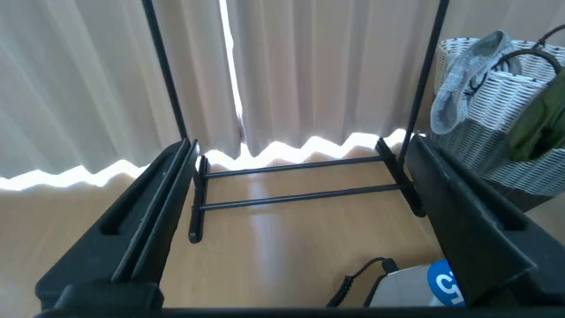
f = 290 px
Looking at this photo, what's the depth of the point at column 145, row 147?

113.8 cm

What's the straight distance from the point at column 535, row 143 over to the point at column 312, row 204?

61.9 cm

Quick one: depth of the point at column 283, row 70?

98.9 cm

